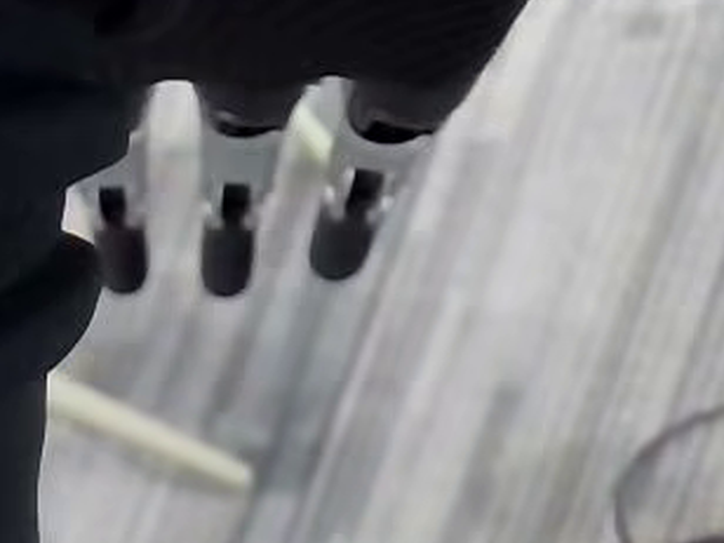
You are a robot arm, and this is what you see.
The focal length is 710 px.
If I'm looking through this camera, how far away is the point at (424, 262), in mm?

Looks like 781 millimetres.

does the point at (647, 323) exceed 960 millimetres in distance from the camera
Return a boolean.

false

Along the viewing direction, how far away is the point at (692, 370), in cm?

It's 67.7 centimetres away.

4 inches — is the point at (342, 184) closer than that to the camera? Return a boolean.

false

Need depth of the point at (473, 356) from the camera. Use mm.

729 millimetres, roughly.

